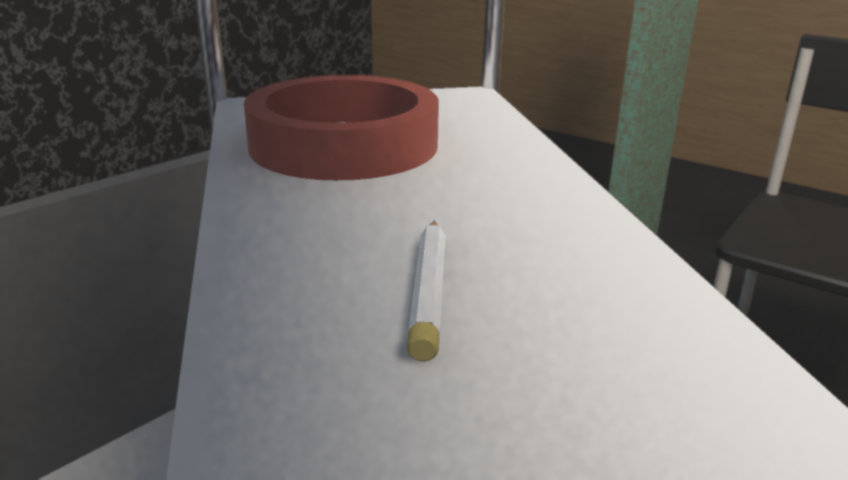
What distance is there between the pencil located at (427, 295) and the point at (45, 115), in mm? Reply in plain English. 2978mm or so.
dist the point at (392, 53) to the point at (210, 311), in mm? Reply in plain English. It's about 4074mm.
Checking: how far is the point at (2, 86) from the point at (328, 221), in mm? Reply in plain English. My estimate is 2817mm.
